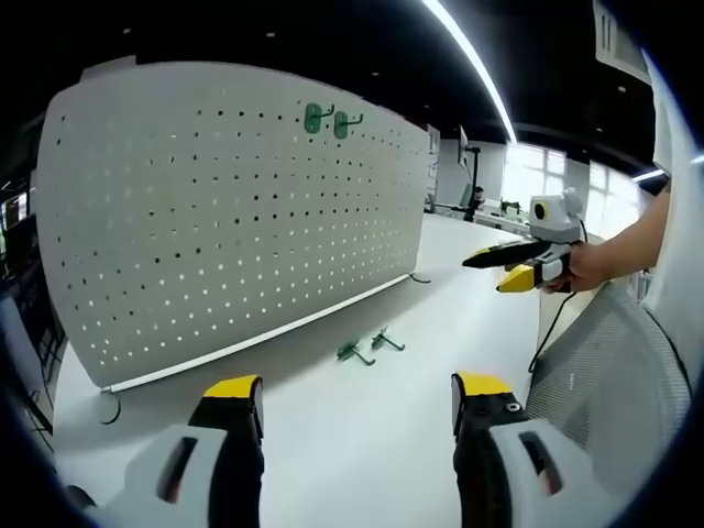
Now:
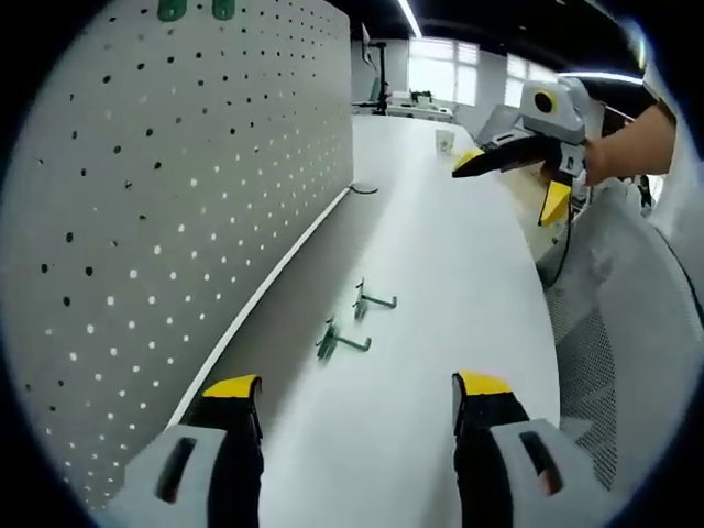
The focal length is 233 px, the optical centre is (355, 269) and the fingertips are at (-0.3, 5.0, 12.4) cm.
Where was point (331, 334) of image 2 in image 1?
[352, 348]
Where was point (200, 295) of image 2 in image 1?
[253, 303]
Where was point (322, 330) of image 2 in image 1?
[347, 346]
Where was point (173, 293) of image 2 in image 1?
[237, 290]
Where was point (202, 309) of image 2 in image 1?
[249, 312]
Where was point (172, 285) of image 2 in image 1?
[239, 286]
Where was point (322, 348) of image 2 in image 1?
[342, 352]
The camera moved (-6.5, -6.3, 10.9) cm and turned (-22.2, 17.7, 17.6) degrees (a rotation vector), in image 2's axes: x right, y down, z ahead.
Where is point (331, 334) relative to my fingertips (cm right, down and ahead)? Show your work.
Match in image 1: (352, 348)
Lens distortion: small
Without the rotation = (352, 348) rotated by (22.2, -17.7, -17.6) degrees = (290, 265)
Disparity in y = 265 - 334 = -69 px
Pixels from centre = 265 - 269 = -4 px
Depth = (focal length * move down - pixels from centre * move ahead) / disparity = (233 * (-6.3) - (-4) * 10.9) / (-69) = (-1467.9 - (-43.6)) / (-69) = -1424.3 / (-69) = 20.6 cm
Right of the camera ~ -2.2 cm
Down from the camera ~ 6.0 cm
Offset = (right, down, depth) - fingertips = (-2.2, 6.0, 20.6) - (-0.3, 5.0, 12.4) = (-1.9, 1.0, 8.2) cm
Between the fingers? no
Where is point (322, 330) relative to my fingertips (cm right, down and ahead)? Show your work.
Match in image 1: (347, 346)
Lens distortion: small
Without the rotation = (347, 346) rotated by (22.2, -17.7, -17.6) degrees = (285, 265)
Disparity in y = 265 - 330 = -65 px
Pixels from centre = 265 - 269 = -4 px
Depth = (focal length * move down - pixels from centre * move ahead) / disparity = (233 * (-6.3) - (-4) * 10.9) / (-65) = (-1467.9 - (-43.6)) / (-65) = -1424.3 / (-65) = 21.9 cm
Right of the camera ~ -3.2 cm
Down from the camera ~ 6.0 cm
Offset = (right, down, depth) - fingertips = (-3.2, 6.0, 21.9) - (-0.3, 5.0, 12.4) = (-2.9, 1.0, 9.5) cm
Between the fingers? no
